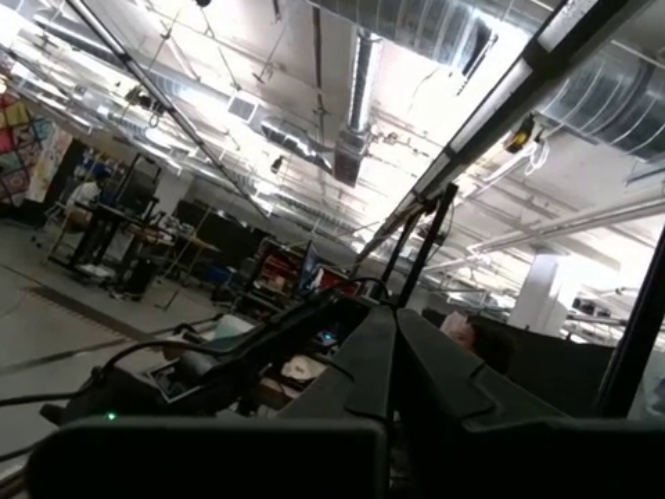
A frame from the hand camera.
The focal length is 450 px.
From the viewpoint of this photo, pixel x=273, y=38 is 3.9 m away.
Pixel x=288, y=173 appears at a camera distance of 5.7 m.
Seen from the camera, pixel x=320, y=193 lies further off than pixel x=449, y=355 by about 5.5 m.
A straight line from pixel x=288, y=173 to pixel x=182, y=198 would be 1.4 m long.
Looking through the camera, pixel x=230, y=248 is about 5.7 m away.
